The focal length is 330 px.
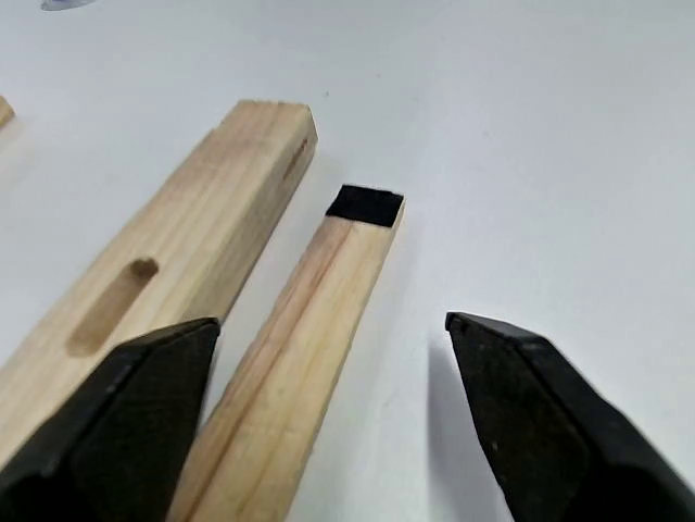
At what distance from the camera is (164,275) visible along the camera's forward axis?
0.341 ft

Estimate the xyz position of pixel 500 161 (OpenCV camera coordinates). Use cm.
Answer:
(7.2, -5.7, 15.1)

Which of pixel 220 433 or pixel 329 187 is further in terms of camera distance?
pixel 329 187

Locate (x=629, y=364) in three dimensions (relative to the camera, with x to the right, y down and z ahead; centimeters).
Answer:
(9.0, 2.5, 10.3)

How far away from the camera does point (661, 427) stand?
0.308ft

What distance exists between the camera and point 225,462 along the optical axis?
0.266 ft

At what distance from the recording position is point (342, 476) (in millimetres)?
92

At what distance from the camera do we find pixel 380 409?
10.0 centimetres

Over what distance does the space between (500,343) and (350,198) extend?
77mm

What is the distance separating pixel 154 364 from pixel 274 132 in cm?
10.7

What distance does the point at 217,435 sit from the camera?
85 millimetres

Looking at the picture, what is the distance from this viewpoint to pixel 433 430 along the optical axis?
3.81 inches

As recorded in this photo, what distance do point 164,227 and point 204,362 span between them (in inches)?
2.09

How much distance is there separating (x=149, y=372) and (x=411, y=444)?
2.79 inches

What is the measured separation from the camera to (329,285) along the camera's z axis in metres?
0.106

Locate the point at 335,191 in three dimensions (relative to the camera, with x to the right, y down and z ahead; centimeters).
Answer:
(-0.4, -4.3, 14.9)

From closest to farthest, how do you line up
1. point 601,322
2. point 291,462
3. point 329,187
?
1. point 291,462
2. point 601,322
3. point 329,187

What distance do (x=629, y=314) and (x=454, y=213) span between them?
70 millimetres

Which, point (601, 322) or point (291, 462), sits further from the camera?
point (601, 322)

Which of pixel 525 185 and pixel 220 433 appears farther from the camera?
pixel 525 185

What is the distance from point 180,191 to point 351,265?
7.1cm

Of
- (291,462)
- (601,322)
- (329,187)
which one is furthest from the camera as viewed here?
(329,187)

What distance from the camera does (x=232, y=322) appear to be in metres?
0.119
